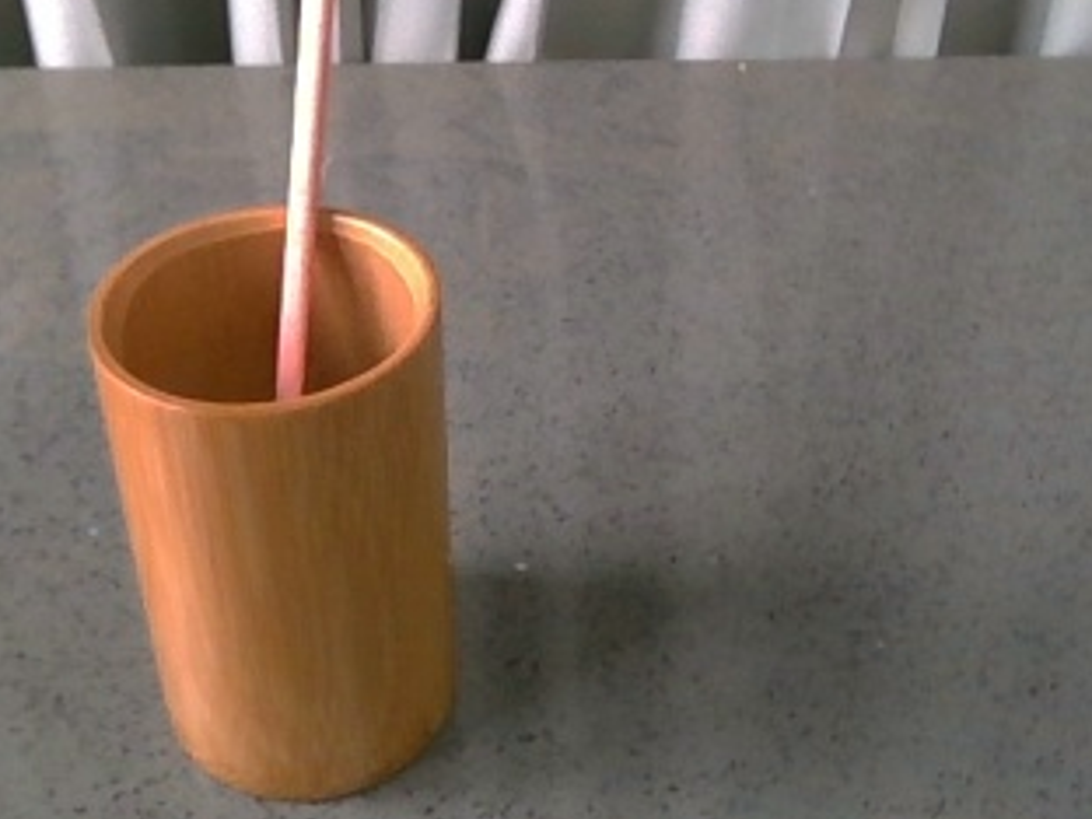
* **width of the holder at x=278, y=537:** 2.9 inches.
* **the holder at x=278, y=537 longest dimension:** 5.8 inches.
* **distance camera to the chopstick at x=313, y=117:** 13.4 inches.
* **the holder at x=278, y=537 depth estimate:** 12.0 inches.
